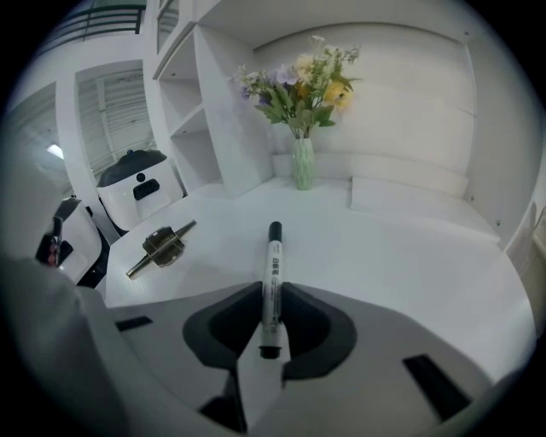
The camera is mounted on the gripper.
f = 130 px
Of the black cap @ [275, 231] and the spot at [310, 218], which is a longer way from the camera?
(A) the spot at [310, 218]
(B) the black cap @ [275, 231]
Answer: A
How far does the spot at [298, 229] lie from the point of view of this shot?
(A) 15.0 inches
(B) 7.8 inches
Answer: B
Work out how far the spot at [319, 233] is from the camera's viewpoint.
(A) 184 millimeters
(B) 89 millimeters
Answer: A
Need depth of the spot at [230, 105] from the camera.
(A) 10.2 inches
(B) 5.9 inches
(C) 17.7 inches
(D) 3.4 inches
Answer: A
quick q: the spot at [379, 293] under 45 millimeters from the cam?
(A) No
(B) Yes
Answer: A
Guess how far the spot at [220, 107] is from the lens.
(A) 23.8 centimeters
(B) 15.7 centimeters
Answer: A
